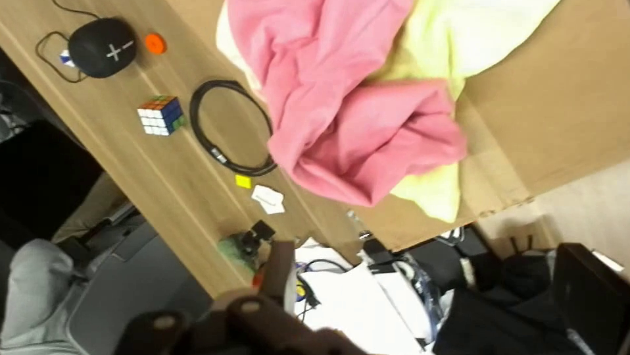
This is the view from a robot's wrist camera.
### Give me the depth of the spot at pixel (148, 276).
1.58 m.

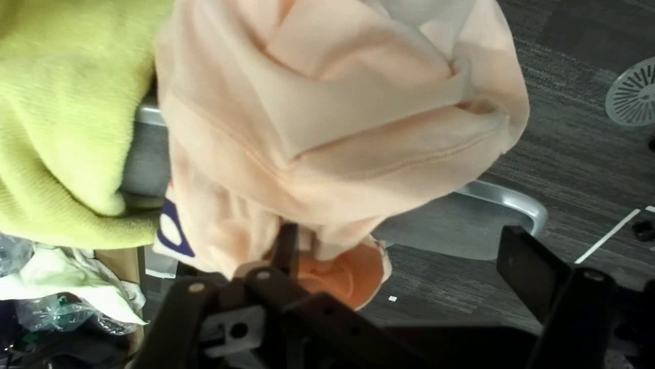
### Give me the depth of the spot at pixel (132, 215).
0.20 m.

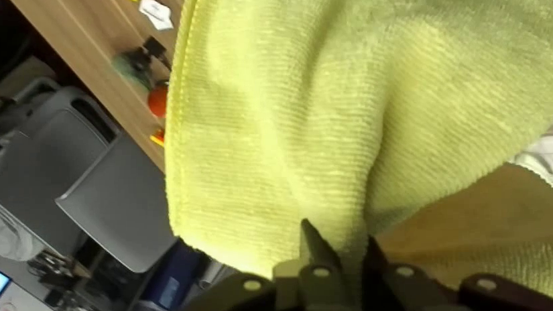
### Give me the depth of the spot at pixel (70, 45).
1.30 m.

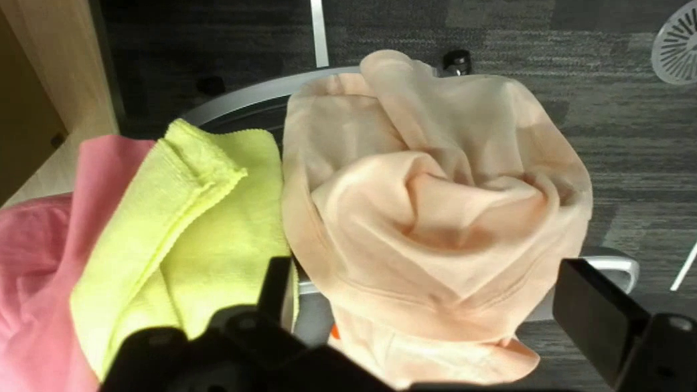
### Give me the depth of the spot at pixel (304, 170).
0.29 m.

